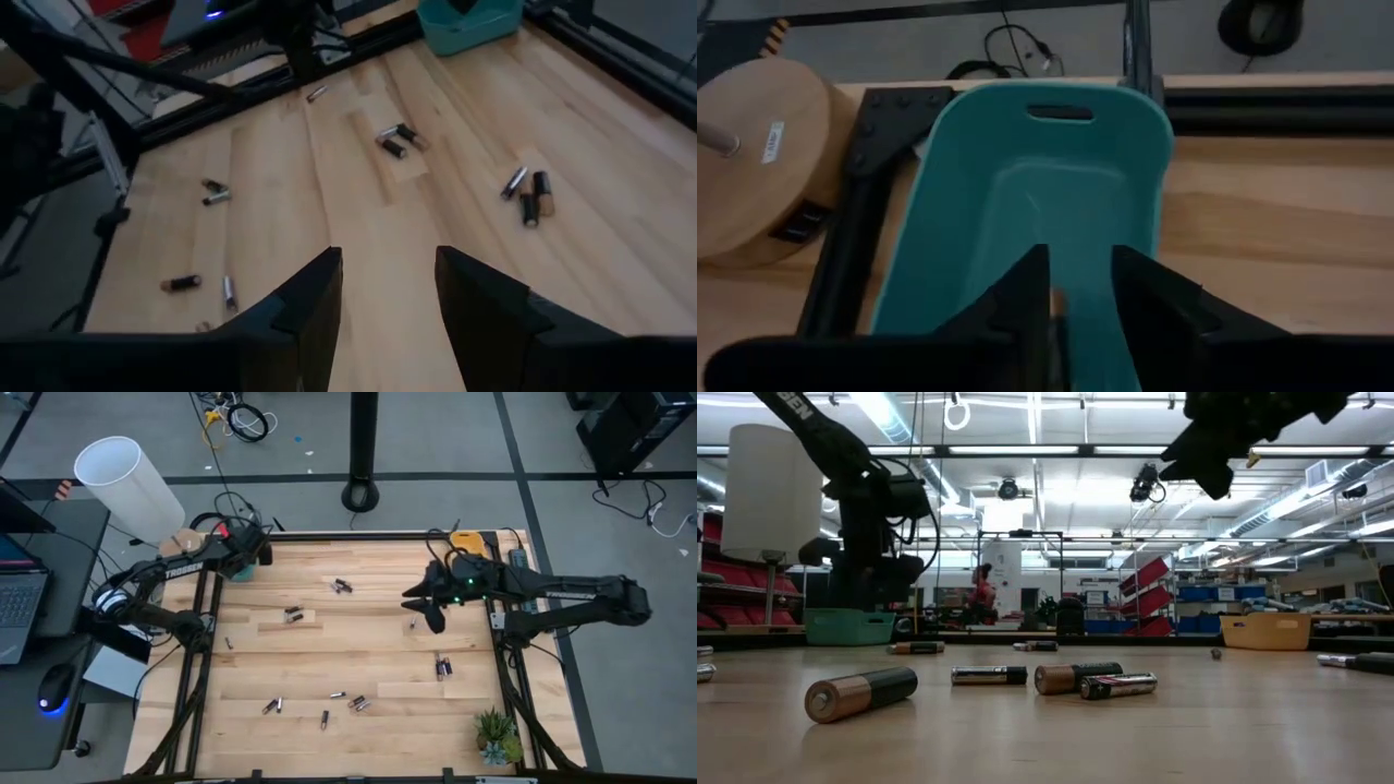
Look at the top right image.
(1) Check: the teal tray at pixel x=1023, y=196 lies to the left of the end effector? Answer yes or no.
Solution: yes
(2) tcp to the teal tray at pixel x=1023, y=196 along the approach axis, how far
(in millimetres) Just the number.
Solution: 91
